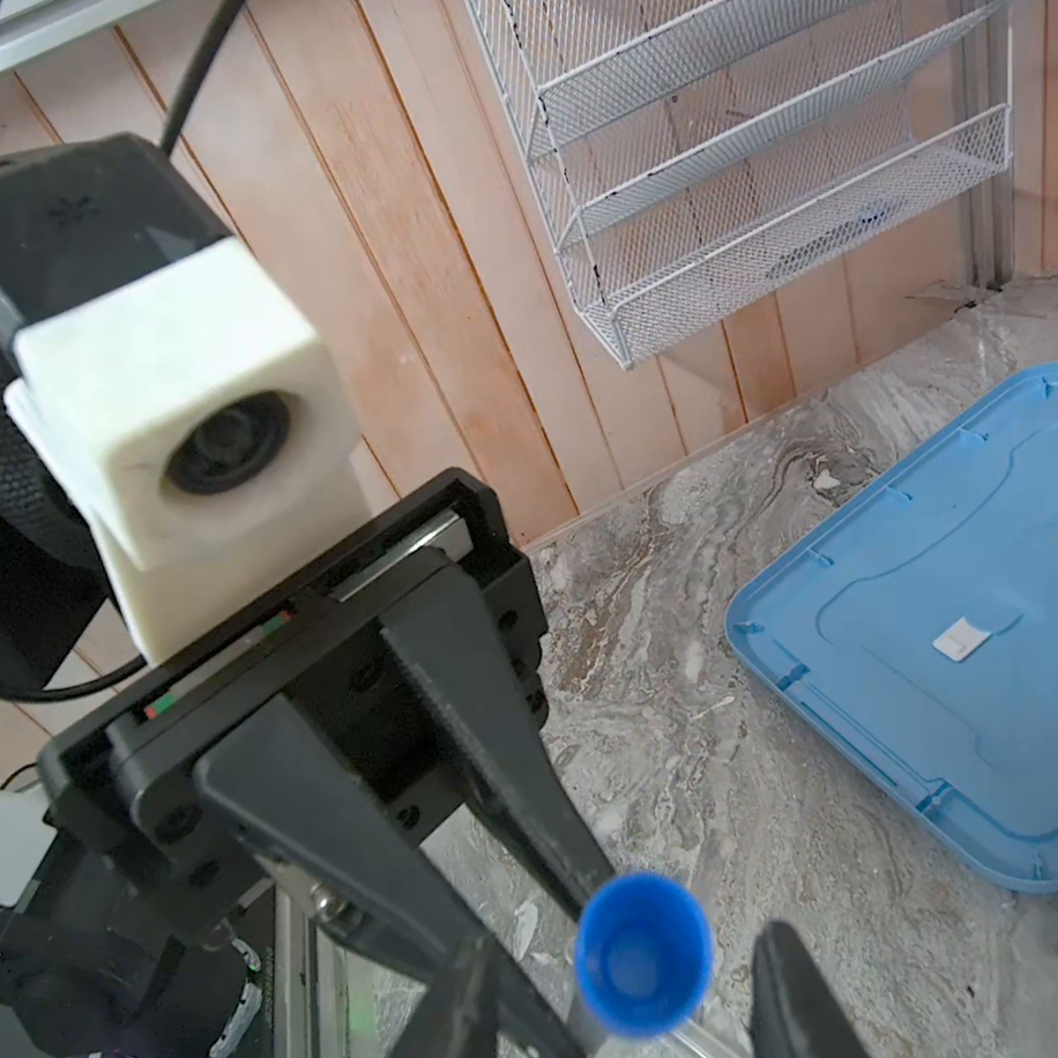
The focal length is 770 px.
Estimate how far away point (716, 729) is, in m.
0.465
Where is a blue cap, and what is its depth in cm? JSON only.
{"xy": [639, 955], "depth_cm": 8.8}
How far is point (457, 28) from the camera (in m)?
0.531
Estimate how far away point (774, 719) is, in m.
0.456
